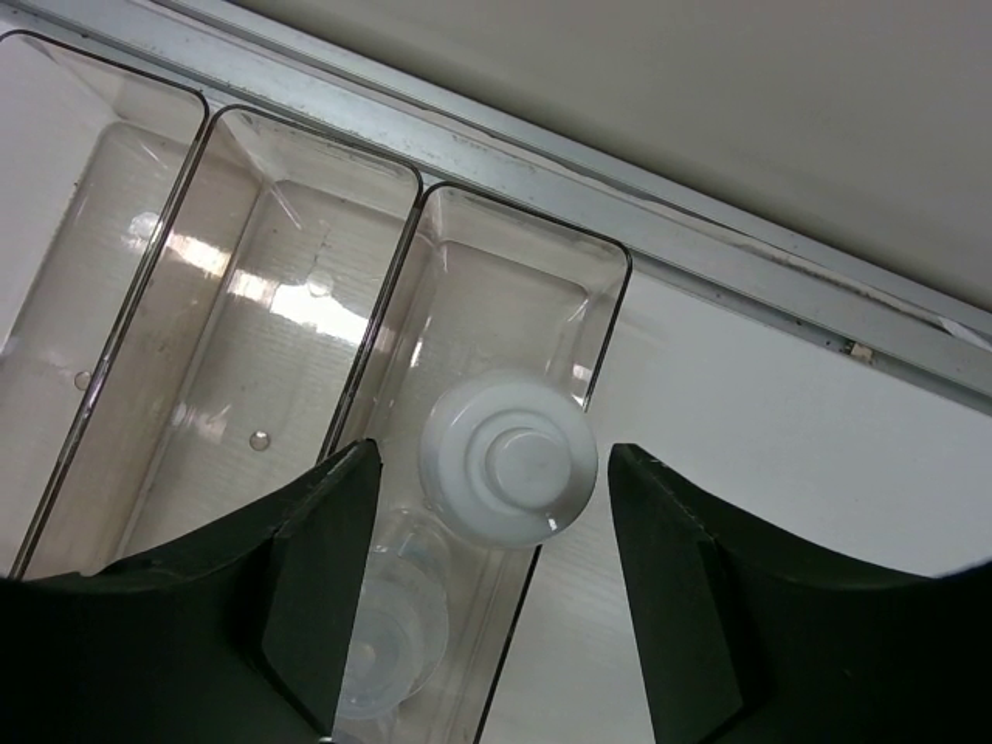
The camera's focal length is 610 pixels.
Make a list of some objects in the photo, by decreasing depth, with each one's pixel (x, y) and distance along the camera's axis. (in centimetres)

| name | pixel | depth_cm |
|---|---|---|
| clear plastic bin | [482, 284] | 27.1 |
| clear plastic bin | [93, 152] | 26.7 |
| clear plastic bin | [227, 382] | 26.0 |
| clear plastic bottle | [399, 639] | 14.3 |

